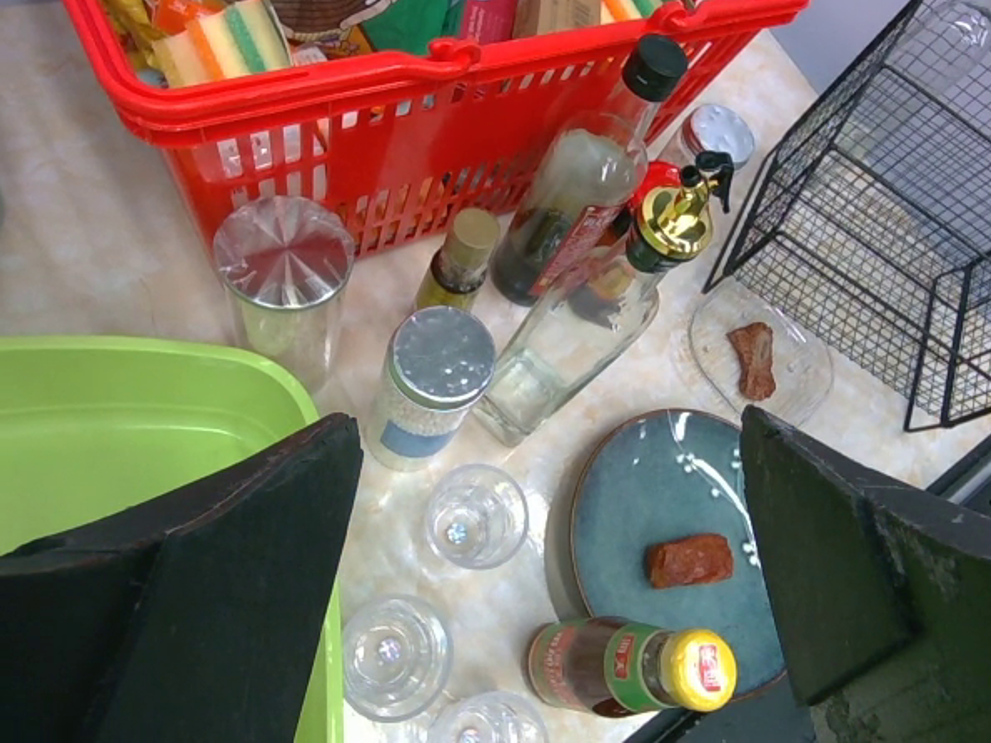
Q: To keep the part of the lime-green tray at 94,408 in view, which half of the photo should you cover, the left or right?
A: Right.
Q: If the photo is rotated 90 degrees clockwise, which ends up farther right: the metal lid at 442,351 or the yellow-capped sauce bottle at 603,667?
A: The metal lid.
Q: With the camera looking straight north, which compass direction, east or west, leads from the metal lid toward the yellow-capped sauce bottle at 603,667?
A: East.
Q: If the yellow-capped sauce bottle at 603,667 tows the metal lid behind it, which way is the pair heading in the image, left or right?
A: Right.
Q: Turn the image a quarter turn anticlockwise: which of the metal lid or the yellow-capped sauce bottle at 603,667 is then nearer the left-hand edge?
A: The metal lid.
